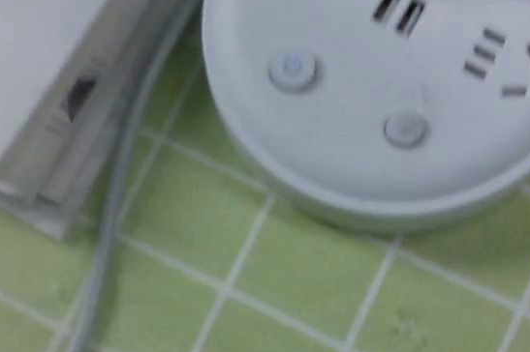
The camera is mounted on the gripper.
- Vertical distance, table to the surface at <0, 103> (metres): 0.042
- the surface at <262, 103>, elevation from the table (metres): 0.032
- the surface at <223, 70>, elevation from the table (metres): 0.031
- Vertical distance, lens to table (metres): 0.314
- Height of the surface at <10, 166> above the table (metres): 0.033
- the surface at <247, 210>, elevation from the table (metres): 0.000
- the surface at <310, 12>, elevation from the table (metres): 0.033
